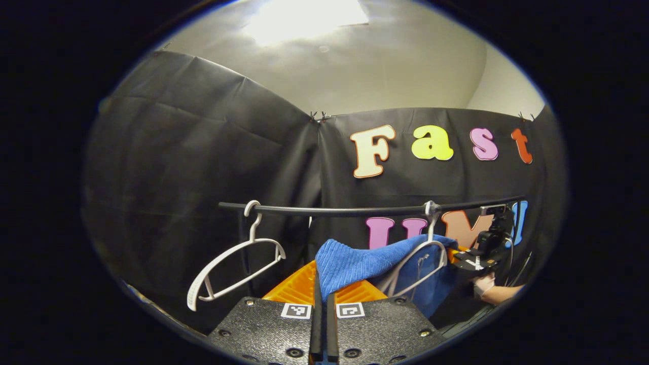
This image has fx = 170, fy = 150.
Question: At which pixel can you see the black rail, and how far away, in inches?
Answer: (x=355, y=211), 10.8 inches

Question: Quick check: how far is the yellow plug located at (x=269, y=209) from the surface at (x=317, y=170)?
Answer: I can't answer that: there isn't a yellow plug in the photo.

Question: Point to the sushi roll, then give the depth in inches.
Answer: This photo doesn't show any sushi roll.

